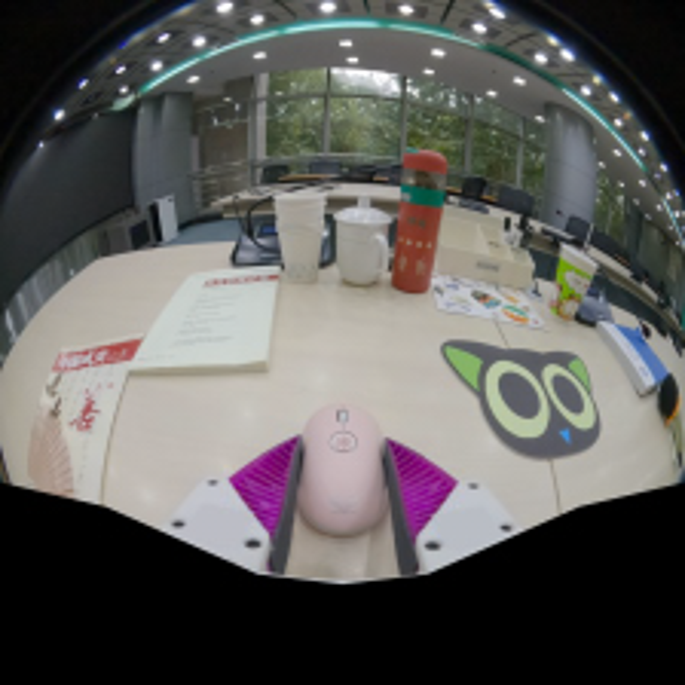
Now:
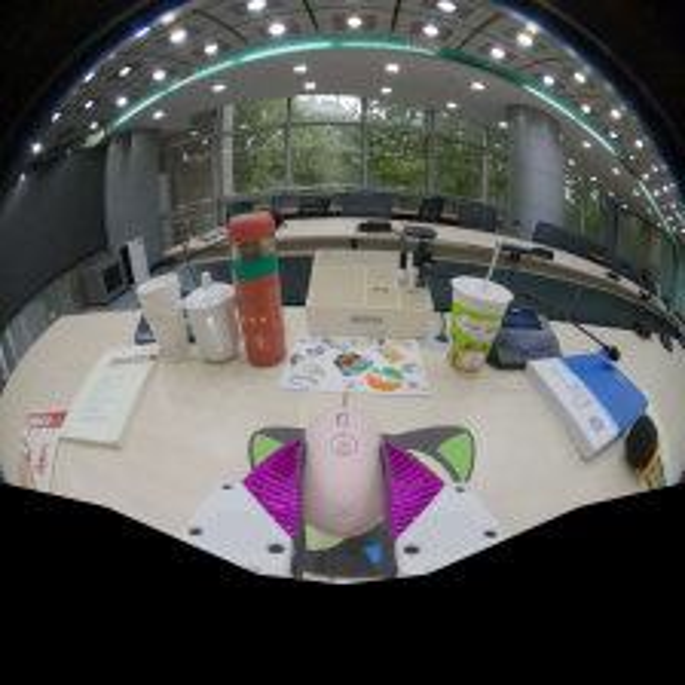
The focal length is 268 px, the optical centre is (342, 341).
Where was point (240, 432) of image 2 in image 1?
[424, 346]
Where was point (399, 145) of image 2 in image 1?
[432, 123]
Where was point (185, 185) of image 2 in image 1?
[216, 147]
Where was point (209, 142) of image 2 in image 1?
[243, 107]
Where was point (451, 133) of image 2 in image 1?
[487, 118]
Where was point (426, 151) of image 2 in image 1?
[464, 133]
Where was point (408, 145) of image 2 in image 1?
[441, 124]
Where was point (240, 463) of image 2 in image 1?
[441, 371]
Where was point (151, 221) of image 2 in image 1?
[180, 181]
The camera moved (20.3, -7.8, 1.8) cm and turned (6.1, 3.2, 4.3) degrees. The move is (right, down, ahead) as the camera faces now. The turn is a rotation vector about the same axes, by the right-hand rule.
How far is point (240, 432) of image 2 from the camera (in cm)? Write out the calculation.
Same point in image 1: (424, 346)
Lens distortion: too large to triangulate
Estimated depth ≈ 28.9 cm
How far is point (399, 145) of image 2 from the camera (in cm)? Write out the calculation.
Same point in image 1: (432, 123)
Lens distortion: too large to triangulate
Estimated depth ≈ 391.8 cm
